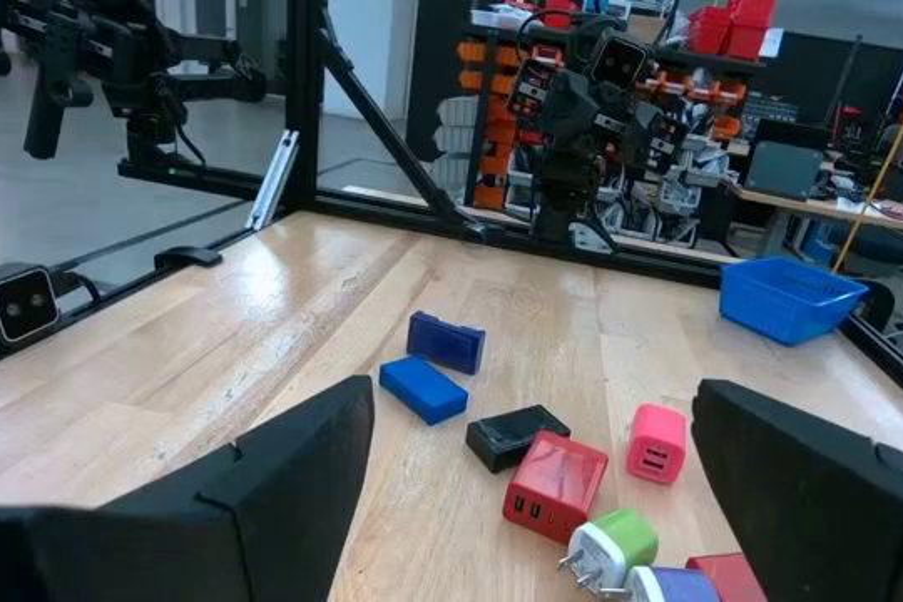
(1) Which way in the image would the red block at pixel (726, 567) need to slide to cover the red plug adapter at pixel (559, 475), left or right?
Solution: Left.
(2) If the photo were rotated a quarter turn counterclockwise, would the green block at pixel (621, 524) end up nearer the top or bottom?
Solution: Top.
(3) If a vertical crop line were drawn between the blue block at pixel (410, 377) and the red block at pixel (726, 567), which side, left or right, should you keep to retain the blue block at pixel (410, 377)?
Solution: Left.
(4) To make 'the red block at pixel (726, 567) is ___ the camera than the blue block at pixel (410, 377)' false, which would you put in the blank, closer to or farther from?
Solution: Farther from.
